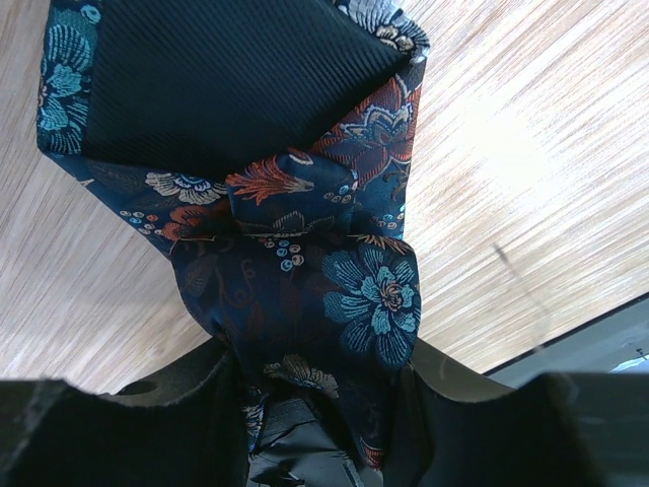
| the navy floral fabric necktie L-R distance from jaws | 0.4cm to the left |
